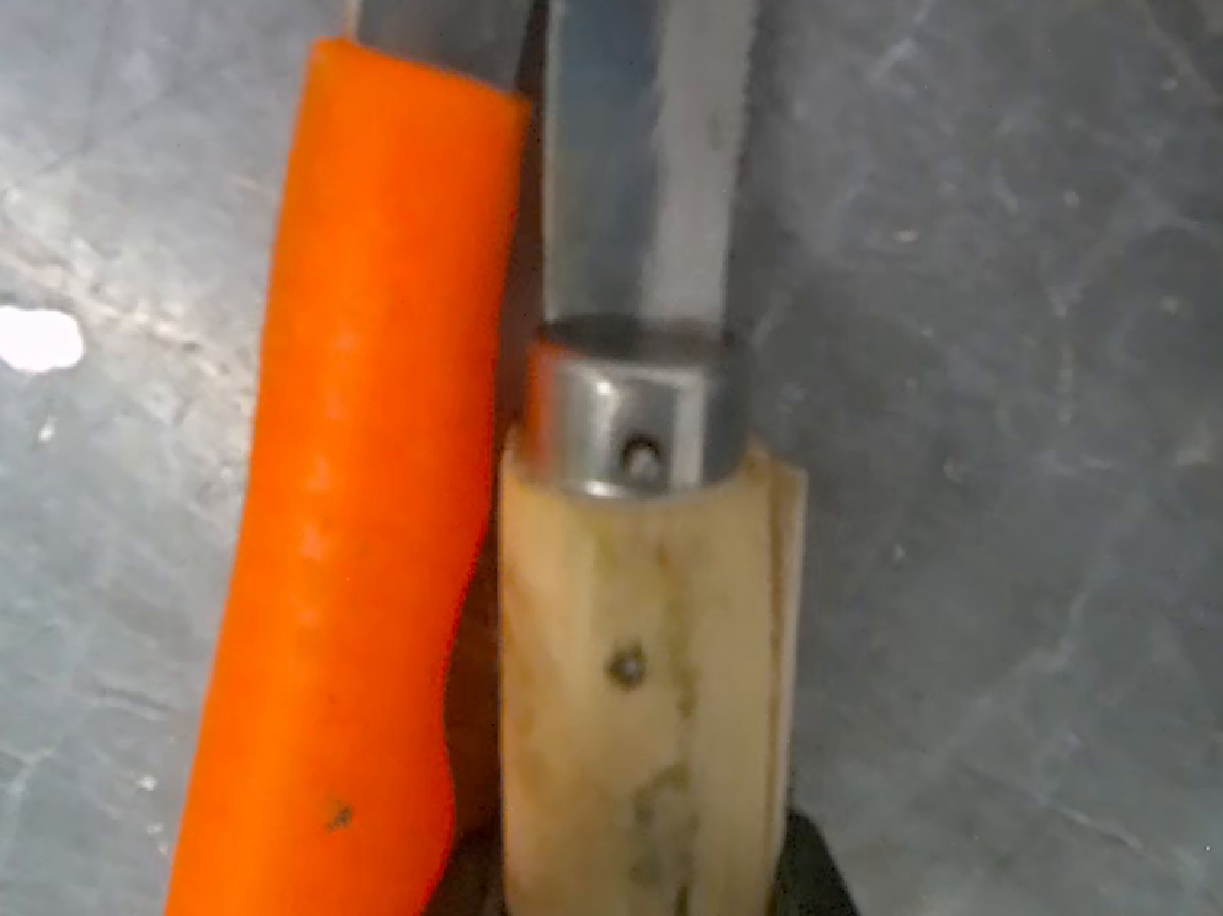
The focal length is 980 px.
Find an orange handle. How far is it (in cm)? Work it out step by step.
Position in the image: (326, 799)
Endpoints: (225, 617), (447, 658)
Size in pixels = sqrt((447 - 225)**2 + (658 - 617)**2) = 226 px
Actual size ~ 1.7 cm
Depth = focal length * actual size / size in pixels = 980 * 1.7 / 226 = 7.4 cm
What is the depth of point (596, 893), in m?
0.070
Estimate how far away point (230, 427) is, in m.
0.083
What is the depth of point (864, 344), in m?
0.083
